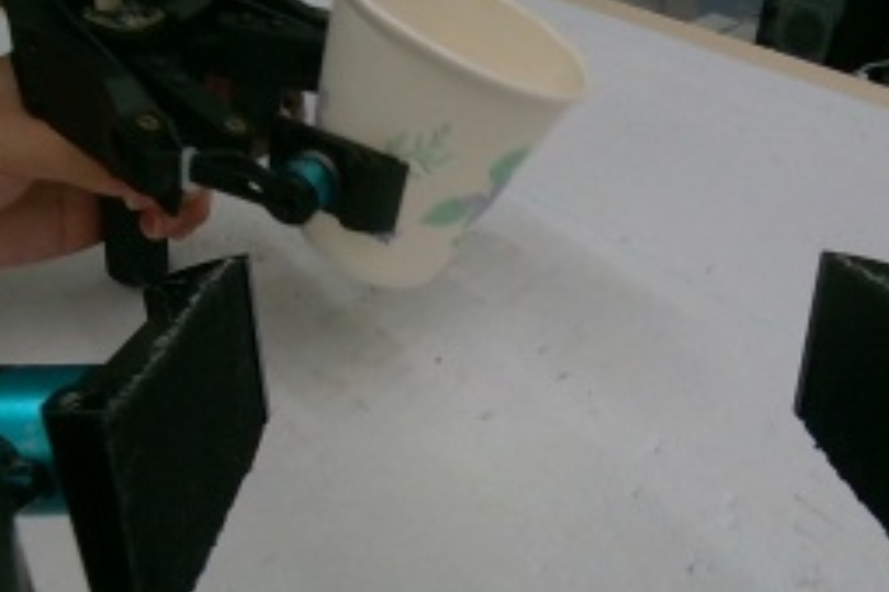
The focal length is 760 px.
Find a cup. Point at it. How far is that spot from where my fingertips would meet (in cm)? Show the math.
Where the fingertips would meet: pixel (531, 387), depth ≈ 11.2 cm
Cup: pixel (453, 78), depth ≈ 20.2 cm
Forward = object depth - fingertip depth = 20.2 - 11.2 = 9.0 cm
Right of the fingertips ≈ -1.4 cm
Down from the fingertips ≈ -7.6 cm
Total distance = √(forward² + right² + down²) = √(9.0² + (-1.4)² + (-7.6)²) = 11.9 cm
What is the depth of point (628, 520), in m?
0.223
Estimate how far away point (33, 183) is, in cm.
26.5
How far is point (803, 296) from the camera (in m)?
0.296
